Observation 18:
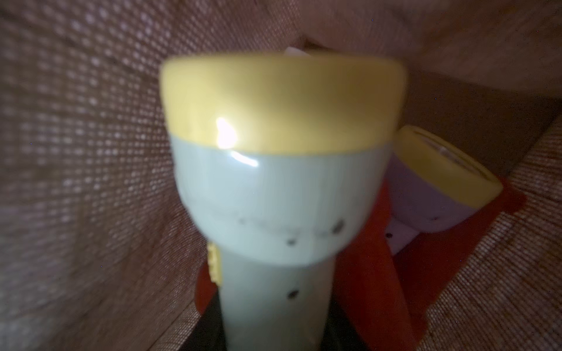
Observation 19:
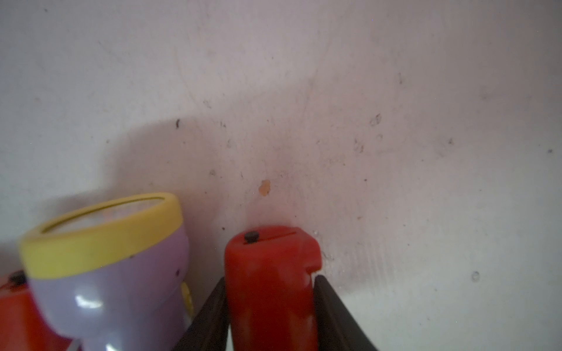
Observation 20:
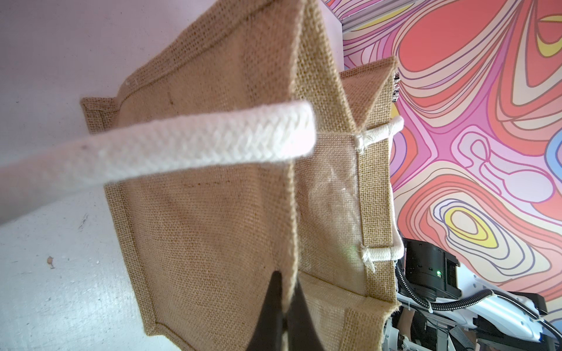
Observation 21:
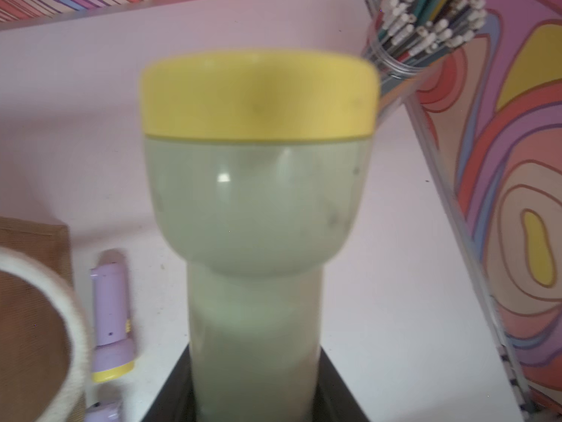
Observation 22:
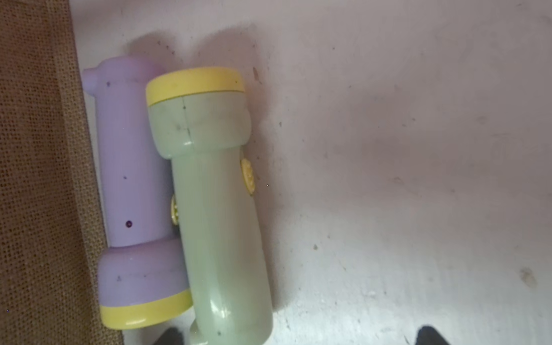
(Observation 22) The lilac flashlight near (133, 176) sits 16 cm from the camera.
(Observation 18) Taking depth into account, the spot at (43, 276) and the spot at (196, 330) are 5 cm apart.
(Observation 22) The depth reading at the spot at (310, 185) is 17 cm.
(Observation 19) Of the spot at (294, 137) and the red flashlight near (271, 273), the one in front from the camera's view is the red flashlight near (271, 273).
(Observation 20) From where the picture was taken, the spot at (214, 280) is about 13 cm away.
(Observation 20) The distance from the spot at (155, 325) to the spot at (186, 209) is 17 cm.
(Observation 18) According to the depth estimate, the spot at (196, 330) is 7 cm from the camera.
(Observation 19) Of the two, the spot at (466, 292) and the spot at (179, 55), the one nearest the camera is the spot at (179, 55).
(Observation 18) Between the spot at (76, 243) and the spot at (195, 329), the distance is 5 cm.
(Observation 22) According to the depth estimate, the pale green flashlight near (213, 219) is 15 cm from the camera.
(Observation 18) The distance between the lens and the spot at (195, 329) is 7 cm.
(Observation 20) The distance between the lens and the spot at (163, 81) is 12 cm.
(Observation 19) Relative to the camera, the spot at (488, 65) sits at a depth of 10 cm.
